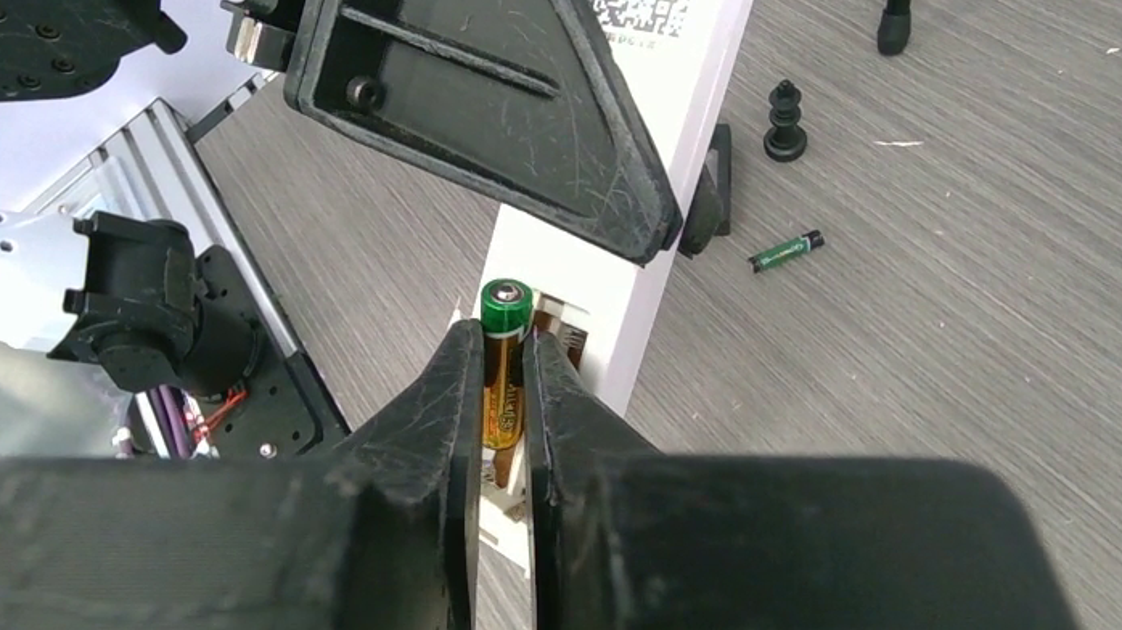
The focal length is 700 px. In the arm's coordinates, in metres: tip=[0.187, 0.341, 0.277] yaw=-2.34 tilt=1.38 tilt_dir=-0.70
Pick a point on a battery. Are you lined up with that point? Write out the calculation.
Battery: at (508, 299)
Going straight down, the gripper lands at: (505, 344)
Offset right in the image ≈ 0.006 m
Offset up in the image ≈ 0.003 m
Image right, in the arm's axes = (cos(yaw), sin(yaw)) = (cos(-2.34), sin(-2.34)) = (-0.696, -0.718)
Image up, in the arm's axes = (-sin(yaw), cos(yaw)) = (0.718, -0.696)
Move = offset right × image right + offset up × image up = 0.006 × (-0.696, -0.718) + 0.003 × (0.718, -0.696) = (-0.002, -0.006) m
Target = tip + move = (0.187, 0.341) + (-0.002, -0.006) = (0.185, 0.335) m
Distance to move = √((-0.002)² + (-0.006)²) = 0.006 m
Lined up (within 0.02 m)? 0.006 < 0.02, so yes
